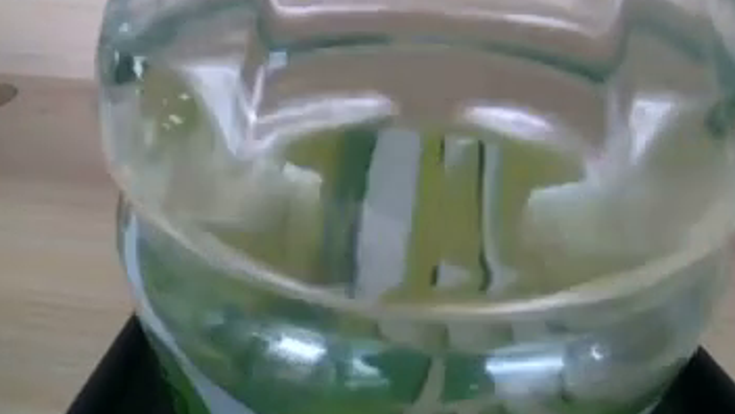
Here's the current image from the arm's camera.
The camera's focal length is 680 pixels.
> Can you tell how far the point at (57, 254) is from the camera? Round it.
32 centimetres.
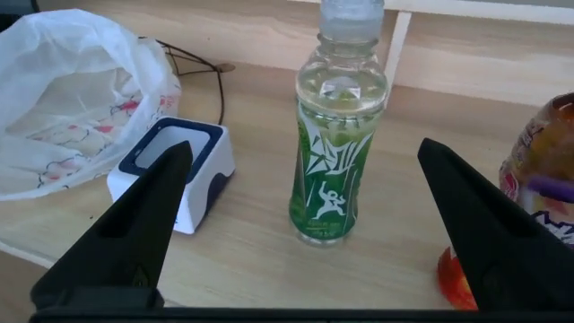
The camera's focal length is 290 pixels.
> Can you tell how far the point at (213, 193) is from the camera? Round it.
33 centimetres.
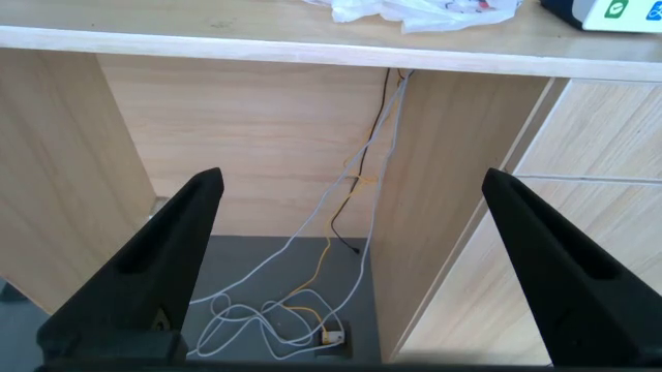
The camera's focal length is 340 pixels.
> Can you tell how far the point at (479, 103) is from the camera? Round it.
51 centimetres.
